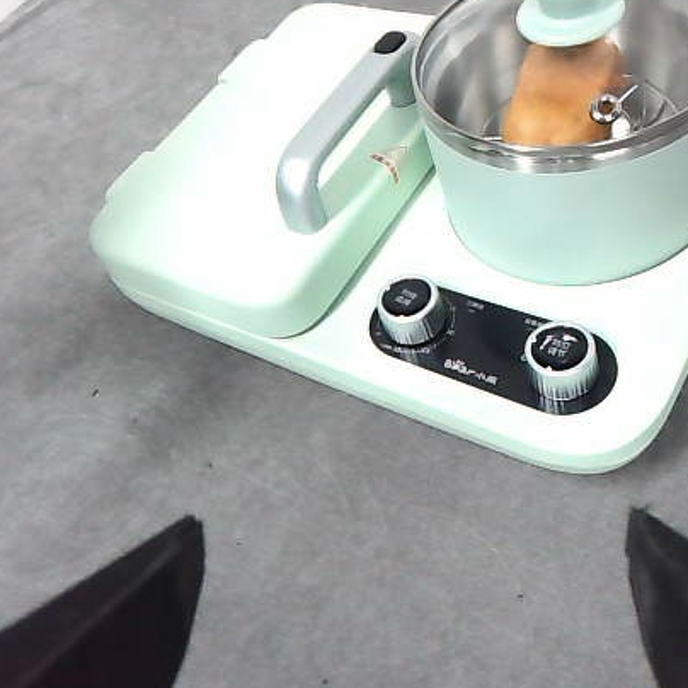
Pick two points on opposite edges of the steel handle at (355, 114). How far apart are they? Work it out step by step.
Real span ≈ 13.2 cm
Edges: (283, 216), (415, 32)
Apparent span = √((415 - 283)² + (216 - 32)²) = 226 px
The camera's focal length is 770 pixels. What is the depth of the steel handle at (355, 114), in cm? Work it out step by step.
Distance = focal length · real span / apparent span = 770 · 13.2 / 226 = 45.0 cm
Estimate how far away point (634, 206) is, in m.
0.358
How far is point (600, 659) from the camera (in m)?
0.346
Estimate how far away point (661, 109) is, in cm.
38.0
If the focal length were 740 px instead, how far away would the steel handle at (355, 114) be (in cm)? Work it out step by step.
Distance = focal length · real span / apparent span = 740 · 13.2 / 226 = 43.2 cm
